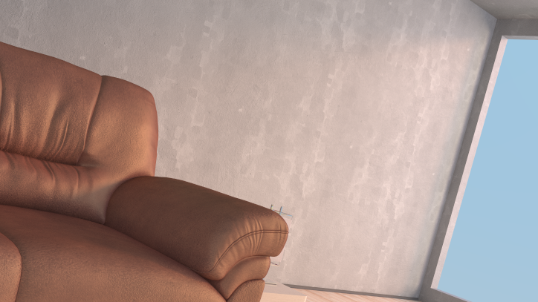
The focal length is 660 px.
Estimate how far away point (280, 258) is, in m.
3.109
